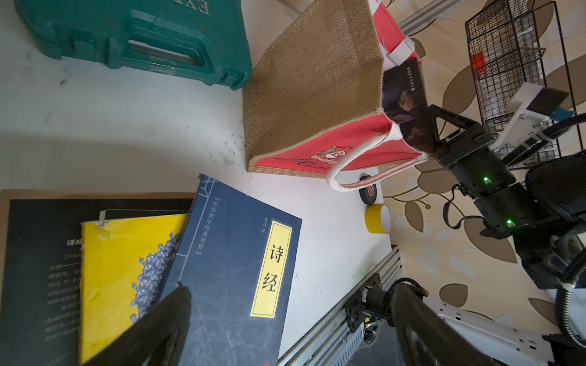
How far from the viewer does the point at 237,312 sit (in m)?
0.191

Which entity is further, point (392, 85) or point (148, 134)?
point (392, 85)

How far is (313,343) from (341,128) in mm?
413

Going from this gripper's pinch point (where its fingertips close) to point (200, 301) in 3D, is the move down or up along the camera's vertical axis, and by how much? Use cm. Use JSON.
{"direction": "down", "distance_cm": 4.5}

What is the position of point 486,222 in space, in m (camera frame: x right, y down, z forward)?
(0.300, 0.058, 0.315)

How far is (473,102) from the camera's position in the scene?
616 millimetres

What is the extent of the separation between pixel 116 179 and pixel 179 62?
0.163 meters

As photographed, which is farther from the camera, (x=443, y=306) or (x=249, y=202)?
(x=443, y=306)

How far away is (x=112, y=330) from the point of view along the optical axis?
5.47 inches

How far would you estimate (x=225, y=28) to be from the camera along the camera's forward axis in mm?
310

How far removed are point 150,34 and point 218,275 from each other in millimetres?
284

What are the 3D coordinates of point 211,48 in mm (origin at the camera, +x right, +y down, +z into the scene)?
(-116, -180, 292)

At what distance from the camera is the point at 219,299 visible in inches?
7.25

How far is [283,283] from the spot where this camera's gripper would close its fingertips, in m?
0.141

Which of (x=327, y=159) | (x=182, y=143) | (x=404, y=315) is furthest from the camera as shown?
(x=327, y=159)

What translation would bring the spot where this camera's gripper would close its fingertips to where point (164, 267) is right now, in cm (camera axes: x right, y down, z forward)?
(-10.3, 1.4, 6.9)

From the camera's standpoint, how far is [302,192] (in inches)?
18.25

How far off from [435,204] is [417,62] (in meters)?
0.515

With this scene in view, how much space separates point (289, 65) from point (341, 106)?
0.125 metres

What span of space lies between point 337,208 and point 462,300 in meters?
0.558

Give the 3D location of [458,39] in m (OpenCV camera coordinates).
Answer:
(0.512, -0.412, 0.625)

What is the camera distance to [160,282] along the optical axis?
0.162 m

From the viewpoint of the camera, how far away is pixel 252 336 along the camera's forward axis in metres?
0.195

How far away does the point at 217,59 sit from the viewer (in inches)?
11.67

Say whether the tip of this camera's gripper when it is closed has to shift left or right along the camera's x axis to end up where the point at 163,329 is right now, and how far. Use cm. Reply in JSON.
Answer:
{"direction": "left", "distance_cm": 4.7}

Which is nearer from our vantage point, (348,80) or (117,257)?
(117,257)

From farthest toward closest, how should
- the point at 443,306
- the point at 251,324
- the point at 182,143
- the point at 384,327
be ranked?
the point at 384,327 > the point at 443,306 > the point at 182,143 > the point at 251,324
